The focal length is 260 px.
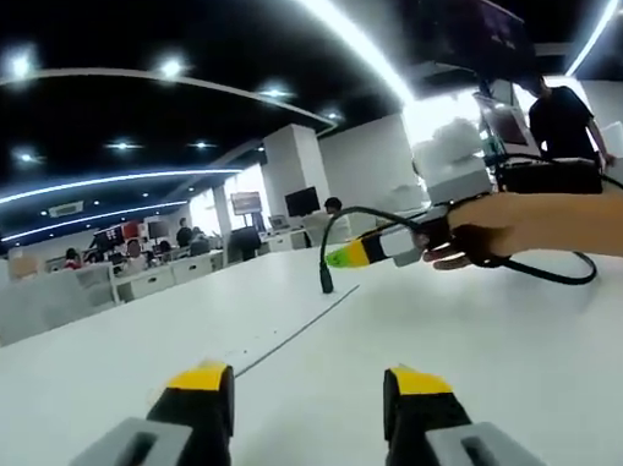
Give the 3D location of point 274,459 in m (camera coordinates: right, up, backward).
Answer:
(-0.017, -0.114, -0.092)

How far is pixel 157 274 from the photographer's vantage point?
1.828 meters

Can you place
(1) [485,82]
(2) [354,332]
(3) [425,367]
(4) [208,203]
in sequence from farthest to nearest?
1. (4) [208,203]
2. (1) [485,82]
3. (2) [354,332]
4. (3) [425,367]

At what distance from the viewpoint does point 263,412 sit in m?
0.134

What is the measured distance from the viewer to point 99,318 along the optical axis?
0.447m

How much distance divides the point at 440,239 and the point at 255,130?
16.357ft

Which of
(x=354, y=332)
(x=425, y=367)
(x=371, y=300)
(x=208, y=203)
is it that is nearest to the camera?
(x=425, y=367)

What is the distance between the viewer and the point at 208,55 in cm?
224.2

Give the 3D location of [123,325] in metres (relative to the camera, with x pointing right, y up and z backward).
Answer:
(-0.356, -0.172, -0.369)

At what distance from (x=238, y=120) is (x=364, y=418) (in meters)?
4.662

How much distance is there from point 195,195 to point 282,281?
237.09 inches

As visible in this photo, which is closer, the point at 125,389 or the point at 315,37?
the point at 125,389

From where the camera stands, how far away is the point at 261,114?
161.74 inches

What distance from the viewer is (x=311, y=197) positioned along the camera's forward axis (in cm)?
387.2

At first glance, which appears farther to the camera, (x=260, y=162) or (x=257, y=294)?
(x=260, y=162)

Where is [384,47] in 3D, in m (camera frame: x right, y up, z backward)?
(0.954, 2.381, -2.576)

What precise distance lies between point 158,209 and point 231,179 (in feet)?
6.684

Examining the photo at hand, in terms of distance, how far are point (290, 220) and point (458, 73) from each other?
12.739 feet

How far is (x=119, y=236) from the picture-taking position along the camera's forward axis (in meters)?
3.782

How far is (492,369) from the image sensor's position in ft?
0.376

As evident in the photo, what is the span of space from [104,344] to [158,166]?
5.490 metres

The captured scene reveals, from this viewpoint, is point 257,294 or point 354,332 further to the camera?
point 257,294

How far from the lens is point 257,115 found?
410.8cm
